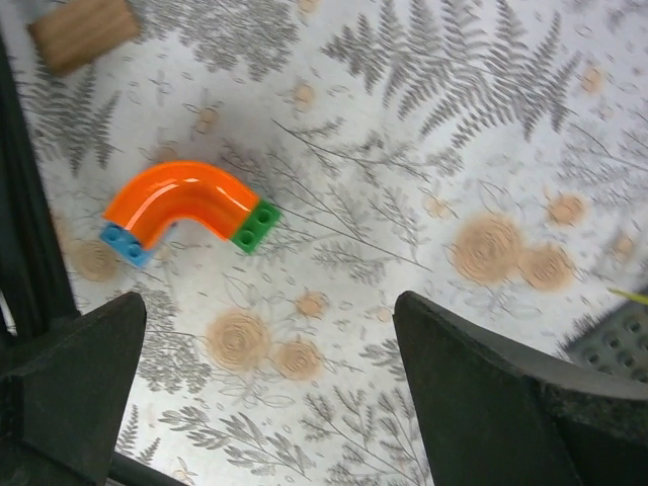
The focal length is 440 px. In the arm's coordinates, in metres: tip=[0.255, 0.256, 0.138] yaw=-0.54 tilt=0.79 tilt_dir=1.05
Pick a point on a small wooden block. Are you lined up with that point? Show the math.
Small wooden block: pixel (83, 29)
Where the gripper would land if it went straight down: (275, 258)
Error right in the picture ≈ -0.111 m
Error up in the picture ≈ 0.137 m
Picture right, in the arm's axes = (cos(yaw), sin(yaw)) = (cos(-0.54), sin(-0.54)) = (0.858, -0.514)
Picture up, in the arm's axes = (-sin(yaw), cos(yaw)) = (0.514, 0.858)
Move = error right · picture right + error up · picture up = -0.111 · (0.858, -0.514) + 0.137 · (0.514, 0.858) = (-0.025, 0.175) m
New position = tip + move = (0.255, 0.256) + (-0.025, 0.175) = (0.230, 0.431) m
Distance to move = √((-0.025)² + 0.175²) = 0.177 m
Lined up (within 0.02 m)? 0.177 ≥ 0.02, so no
